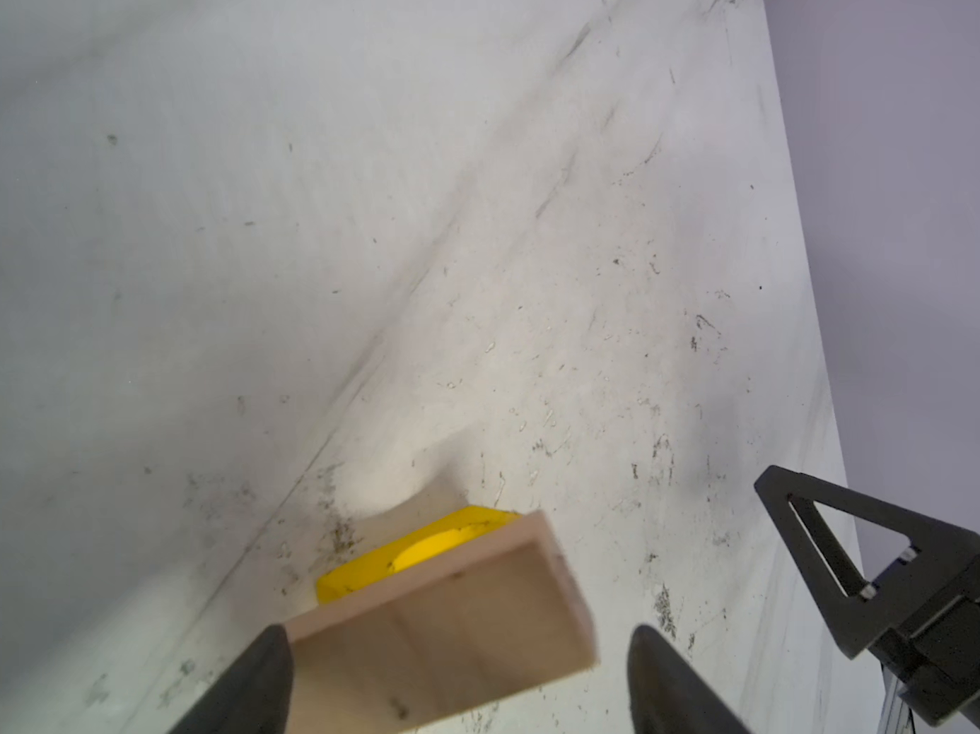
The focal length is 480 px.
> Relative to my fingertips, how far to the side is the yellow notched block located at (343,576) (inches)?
1.3in left
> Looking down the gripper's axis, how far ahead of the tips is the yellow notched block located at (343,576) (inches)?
1.3in
